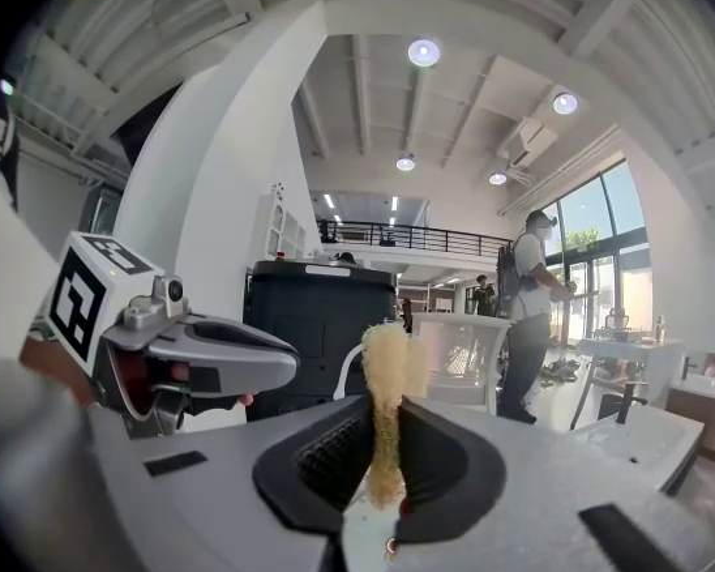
What is the depth value of pixel <440, 131>? Give it in meters. Use a full sentence. -> Pixel <440, 131> lies at roughly 4.44 m from the camera.
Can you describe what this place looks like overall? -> It is a bright, white-walled indoor space with a high ceiling, round hanging lights and an upper level behind a dark railing. Grey gripper devices fill the foreground, with a sink, a white mesh-backed chair and a large black container nearby. A few people are in the background, and tall windows let in daylight on the right.
If I'm looking through this camera, how far away is the sponge located at <389, 362>? Give it in meters. Use a full sentence. -> The range from the camera to the sponge located at <389, 362> is 0.09 m.
How far does pixel <432, 273> sit from the sponge located at <389, 362>? Give it in meters. Use a full sentence. -> The estimated distance from pixel <432, 273> to the sponge located at <389, 362> is 6.80 m.
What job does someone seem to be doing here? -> It looks like someone is using hand-held grippers to handle a scrubber or sponge near a sink, perhaps for cleaning.
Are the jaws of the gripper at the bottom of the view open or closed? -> They are partly closed, pinching a pale yellow, fuzzy object.
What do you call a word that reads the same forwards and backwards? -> A palindrome
